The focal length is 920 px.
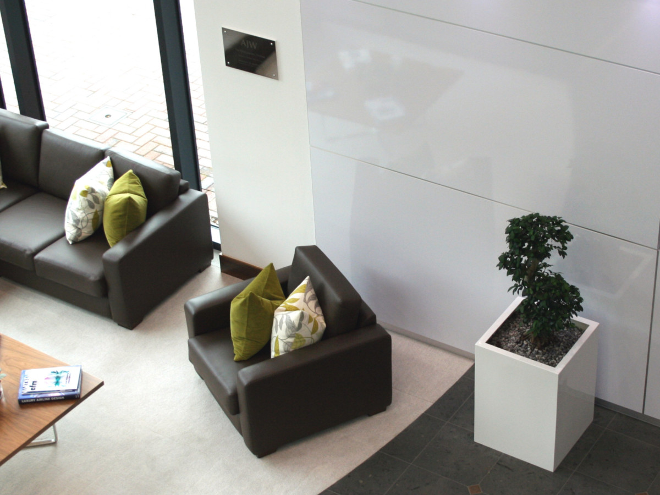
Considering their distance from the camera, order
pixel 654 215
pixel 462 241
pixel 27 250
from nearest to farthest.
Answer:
pixel 654 215 → pixel 462 241 → pixel 27 250

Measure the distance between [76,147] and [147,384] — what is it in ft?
6.42

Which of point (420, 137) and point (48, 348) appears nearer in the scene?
point (420, 137)

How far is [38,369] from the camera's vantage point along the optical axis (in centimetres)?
523

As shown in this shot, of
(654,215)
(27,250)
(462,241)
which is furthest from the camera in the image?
(27,250)

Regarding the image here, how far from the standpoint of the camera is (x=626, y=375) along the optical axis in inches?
199

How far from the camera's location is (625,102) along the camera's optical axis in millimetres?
4273

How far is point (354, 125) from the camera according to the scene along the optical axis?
5.37 m

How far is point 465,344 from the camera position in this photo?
5.71m

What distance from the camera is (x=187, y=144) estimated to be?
675 cm

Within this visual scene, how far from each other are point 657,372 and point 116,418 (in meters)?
3.11

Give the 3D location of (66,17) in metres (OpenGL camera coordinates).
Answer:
(-1.97, 1.72, -7.00)

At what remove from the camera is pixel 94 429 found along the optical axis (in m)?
5.44

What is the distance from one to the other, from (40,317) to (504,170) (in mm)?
3411

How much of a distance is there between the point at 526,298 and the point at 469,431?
0.97m

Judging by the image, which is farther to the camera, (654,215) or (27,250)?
(27,250)

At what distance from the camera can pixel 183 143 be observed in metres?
6.73

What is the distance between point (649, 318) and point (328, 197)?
209cm

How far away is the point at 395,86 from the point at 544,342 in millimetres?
1606

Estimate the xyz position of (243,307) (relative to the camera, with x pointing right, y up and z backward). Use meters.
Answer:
(-0.47, -0.33, -5.05)

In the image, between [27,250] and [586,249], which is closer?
[586,249]

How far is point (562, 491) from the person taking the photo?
187 inches

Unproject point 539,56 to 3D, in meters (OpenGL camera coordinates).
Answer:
(1.02, 0.92, -4.42)
